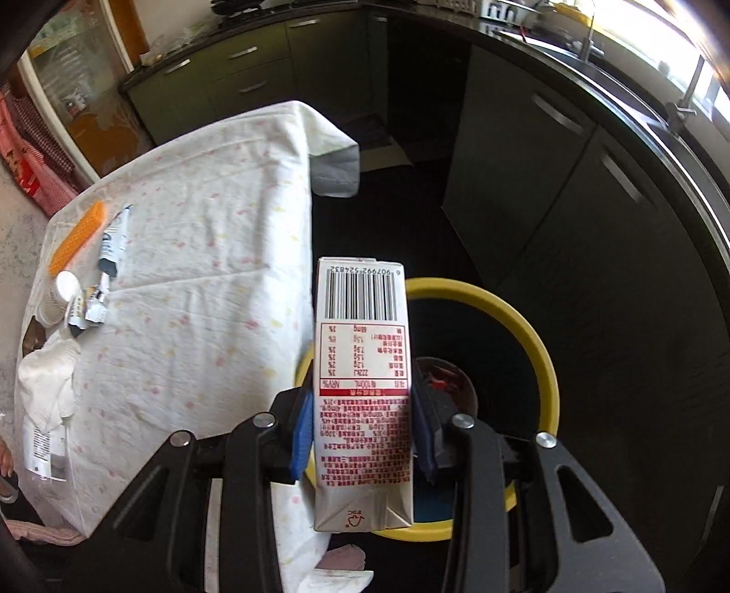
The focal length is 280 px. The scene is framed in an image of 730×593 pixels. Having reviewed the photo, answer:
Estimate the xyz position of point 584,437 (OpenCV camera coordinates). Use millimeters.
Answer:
(547, 338, 460)

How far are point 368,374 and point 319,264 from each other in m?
0.050

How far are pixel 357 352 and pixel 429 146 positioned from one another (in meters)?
1.072

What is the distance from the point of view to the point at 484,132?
1.890ft

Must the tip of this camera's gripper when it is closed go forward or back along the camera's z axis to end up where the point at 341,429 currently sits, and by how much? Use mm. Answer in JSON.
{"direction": "back", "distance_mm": 37}

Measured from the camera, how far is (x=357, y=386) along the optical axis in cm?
9.8

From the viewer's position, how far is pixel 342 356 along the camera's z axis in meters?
0.102

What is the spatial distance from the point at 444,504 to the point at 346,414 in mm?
200

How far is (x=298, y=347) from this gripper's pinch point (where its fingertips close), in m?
0.111

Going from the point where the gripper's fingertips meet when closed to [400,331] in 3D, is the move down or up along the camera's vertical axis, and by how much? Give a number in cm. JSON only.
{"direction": "up", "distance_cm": 2.4}

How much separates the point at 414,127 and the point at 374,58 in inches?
20.00

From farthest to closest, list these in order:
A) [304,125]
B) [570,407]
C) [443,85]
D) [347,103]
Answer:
[347,103] > [443,85] > [570,407] > [304,125]

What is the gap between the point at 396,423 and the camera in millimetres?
95

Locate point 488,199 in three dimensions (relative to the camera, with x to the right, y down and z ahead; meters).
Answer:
(0.353, -0.278, 0.690)

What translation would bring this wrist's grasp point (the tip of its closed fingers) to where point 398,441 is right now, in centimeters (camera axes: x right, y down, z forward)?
(1.2, 1.5, -3.7)

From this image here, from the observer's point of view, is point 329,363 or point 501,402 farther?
point 501,402

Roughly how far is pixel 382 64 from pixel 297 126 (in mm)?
1137

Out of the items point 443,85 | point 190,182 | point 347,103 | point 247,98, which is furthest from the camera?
point 347,103

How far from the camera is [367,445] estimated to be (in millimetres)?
90

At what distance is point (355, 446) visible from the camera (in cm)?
9.0

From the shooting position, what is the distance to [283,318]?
0.203 m

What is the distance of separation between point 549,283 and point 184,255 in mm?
676

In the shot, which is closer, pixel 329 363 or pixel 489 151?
pixel 329 363

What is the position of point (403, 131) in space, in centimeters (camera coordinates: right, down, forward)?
(18.9, -76.9, 110.8)

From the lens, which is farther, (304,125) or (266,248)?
(304,125)

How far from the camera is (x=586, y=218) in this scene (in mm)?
371

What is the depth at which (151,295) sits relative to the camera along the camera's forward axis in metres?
0.212
